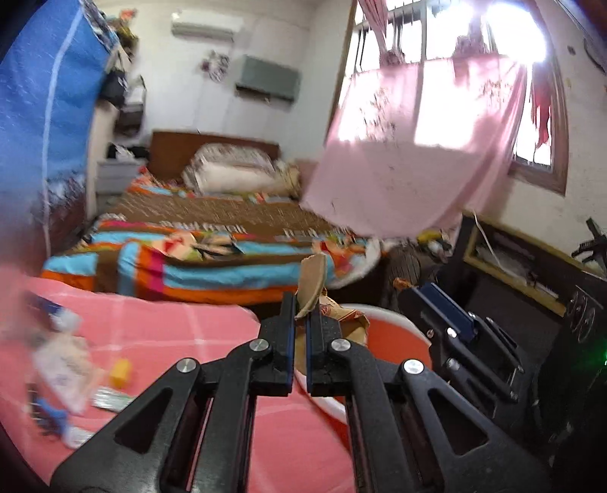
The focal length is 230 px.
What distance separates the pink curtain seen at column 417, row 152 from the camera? 108.6 cm.
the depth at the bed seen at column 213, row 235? 85.6 cm.
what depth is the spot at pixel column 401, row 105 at 115.9 cm.
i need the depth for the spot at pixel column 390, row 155 125.4 cm.
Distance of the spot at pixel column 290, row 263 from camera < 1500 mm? Yes.
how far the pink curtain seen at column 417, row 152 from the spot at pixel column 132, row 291 136.4 cm.
